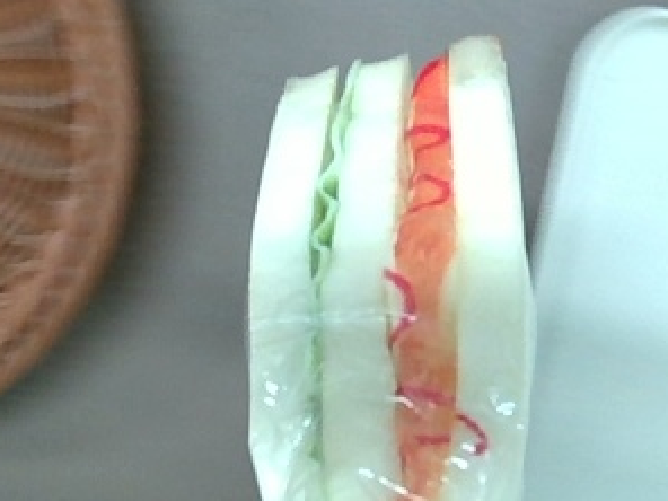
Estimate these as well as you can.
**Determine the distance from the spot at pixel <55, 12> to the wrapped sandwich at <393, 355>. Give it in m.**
My estimate is 0.308 m.

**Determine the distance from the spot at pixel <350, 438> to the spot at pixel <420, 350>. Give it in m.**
My estimate is 0.017 m.

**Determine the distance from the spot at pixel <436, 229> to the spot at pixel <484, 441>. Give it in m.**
My estimate is 0.034 m.

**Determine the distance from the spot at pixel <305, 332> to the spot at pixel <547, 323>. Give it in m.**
My estimate is 0.276 m.

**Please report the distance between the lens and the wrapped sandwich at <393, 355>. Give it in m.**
The camera is 0.131 m from the wrapped sandwich at <393, 355>.

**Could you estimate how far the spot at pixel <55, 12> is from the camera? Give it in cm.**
38.9 cm from the camera.

